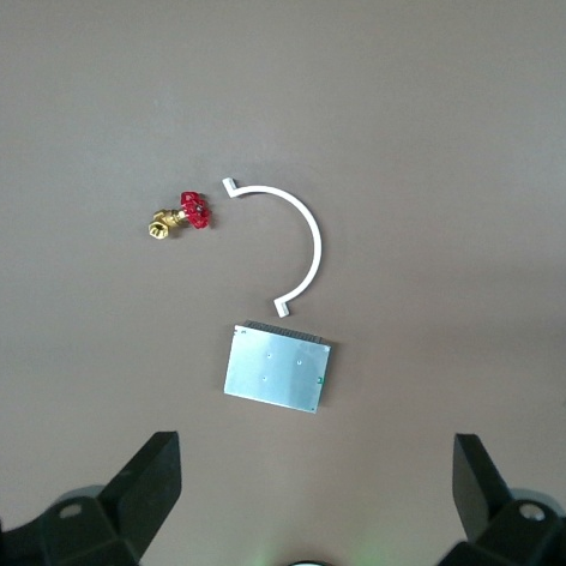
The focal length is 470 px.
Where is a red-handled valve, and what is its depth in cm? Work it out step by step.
Location: (193, 212)
Endpoints: (153, 220), (207, 206)
Size in pixels = √((207 - 153)² + (220 - 206)²) = 56 px
Real size ≈ 7.4 cm
Depth = focal length · real size / size in pixels = 470 · 7.4 / 56 = 62.1 cm
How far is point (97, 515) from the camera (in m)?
0.103
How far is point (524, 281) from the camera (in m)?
0.636
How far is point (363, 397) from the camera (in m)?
0.667
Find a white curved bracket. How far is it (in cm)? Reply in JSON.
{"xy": [282, 302], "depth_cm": 63.3}
